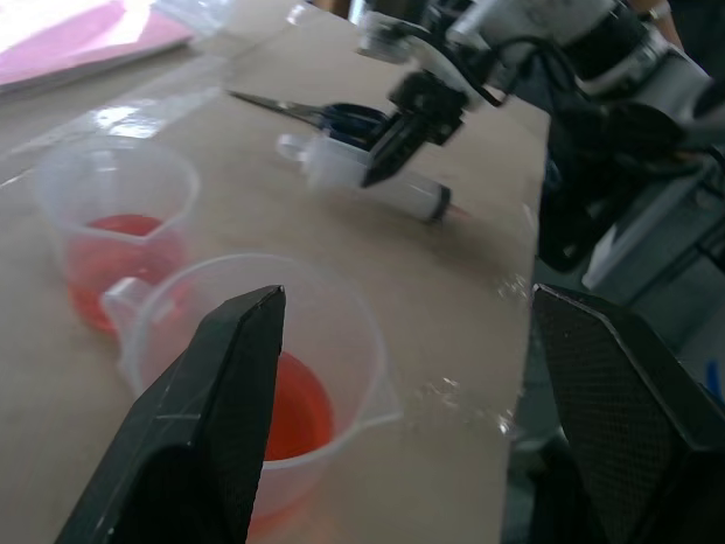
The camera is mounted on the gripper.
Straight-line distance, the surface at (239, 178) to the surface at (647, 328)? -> 0.35m
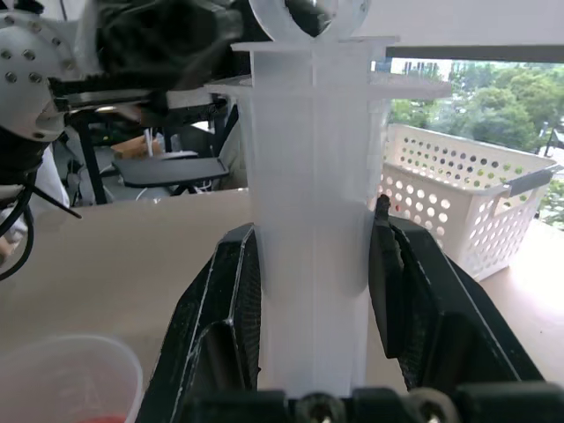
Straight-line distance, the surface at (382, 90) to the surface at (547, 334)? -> 0.35m
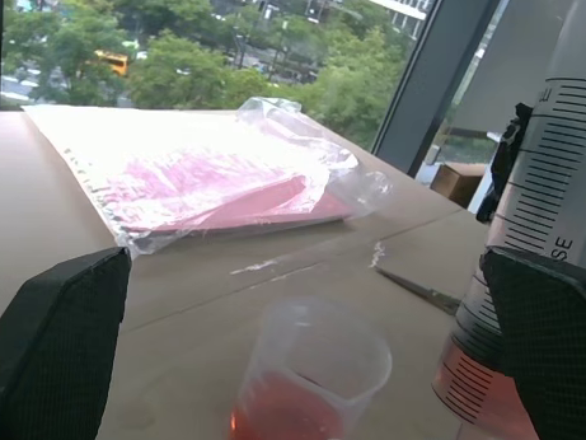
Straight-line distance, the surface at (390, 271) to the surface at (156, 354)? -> 0.30m
